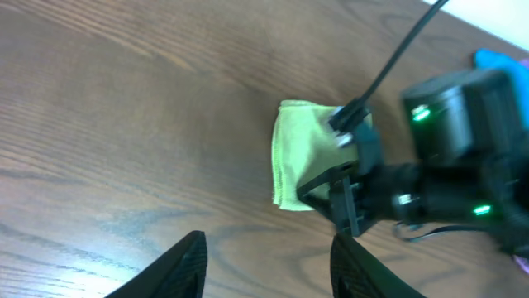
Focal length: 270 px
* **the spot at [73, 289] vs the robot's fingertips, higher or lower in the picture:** lower
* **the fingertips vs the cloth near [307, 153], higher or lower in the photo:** lower
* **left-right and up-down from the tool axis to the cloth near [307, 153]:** right by 6.0 cm, down by 10.5 cm
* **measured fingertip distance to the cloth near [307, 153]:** 30.2 cm
